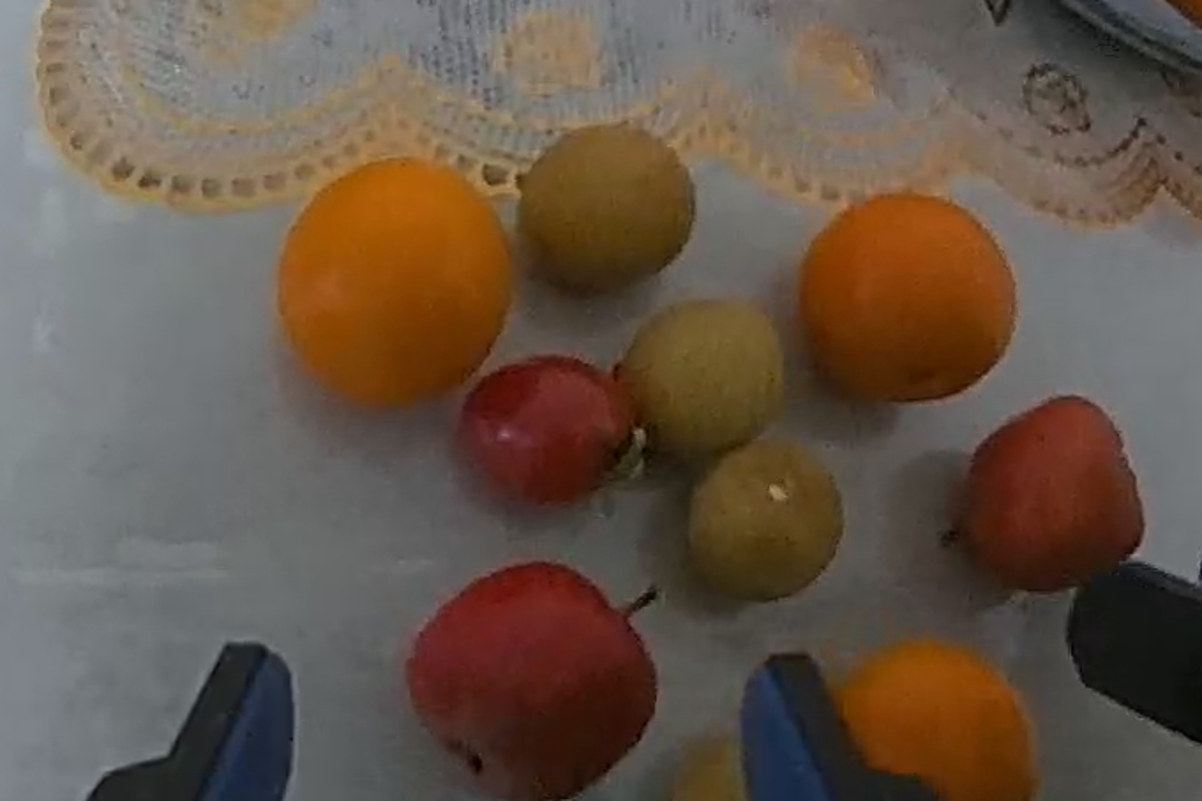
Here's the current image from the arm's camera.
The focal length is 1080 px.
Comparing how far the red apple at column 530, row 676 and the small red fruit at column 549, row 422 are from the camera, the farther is the small red fruit.
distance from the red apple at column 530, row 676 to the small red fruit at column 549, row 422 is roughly 1.5 inches
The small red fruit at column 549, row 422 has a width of 0.9 inches.
